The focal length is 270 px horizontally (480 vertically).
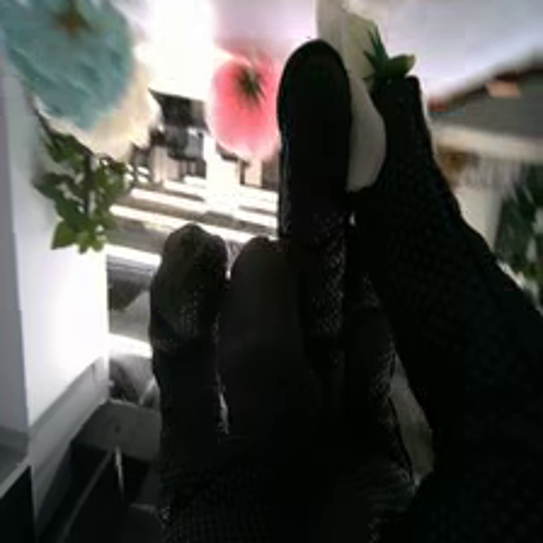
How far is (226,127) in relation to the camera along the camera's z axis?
6.25 inches

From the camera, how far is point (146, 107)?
7.08 inches

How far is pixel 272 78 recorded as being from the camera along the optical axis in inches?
6.68

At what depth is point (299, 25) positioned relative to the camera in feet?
0.42

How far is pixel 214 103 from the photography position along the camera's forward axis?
159 mm

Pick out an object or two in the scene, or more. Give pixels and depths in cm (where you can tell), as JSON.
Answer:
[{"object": "white flower", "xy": [364, 136]}, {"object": "pale blue flower", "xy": [73, 54]}, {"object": "cream flower", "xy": [124, 122]}, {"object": "pink flower", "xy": [246, 103], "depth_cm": 16.0}]

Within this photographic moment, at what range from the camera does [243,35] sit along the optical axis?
14.4cm

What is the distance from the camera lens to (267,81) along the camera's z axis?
167 millimetres

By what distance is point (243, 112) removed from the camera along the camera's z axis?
0.16 meters
